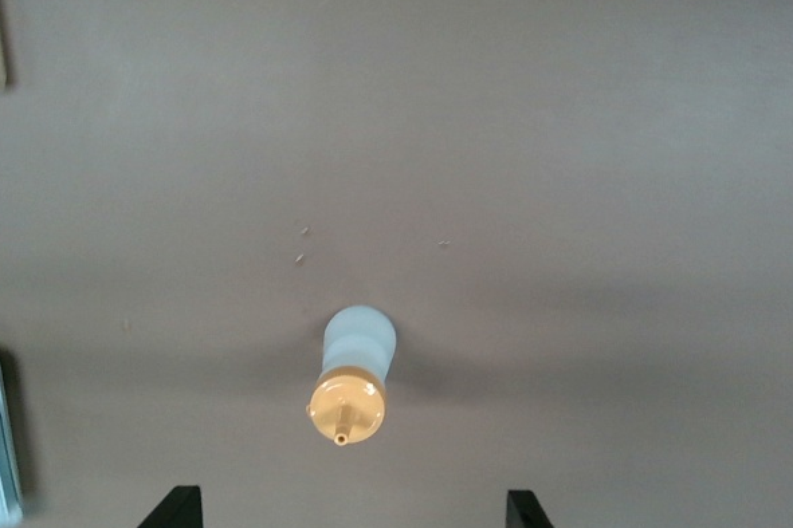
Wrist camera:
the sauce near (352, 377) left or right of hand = left
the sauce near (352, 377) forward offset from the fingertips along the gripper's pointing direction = 20.8 cm
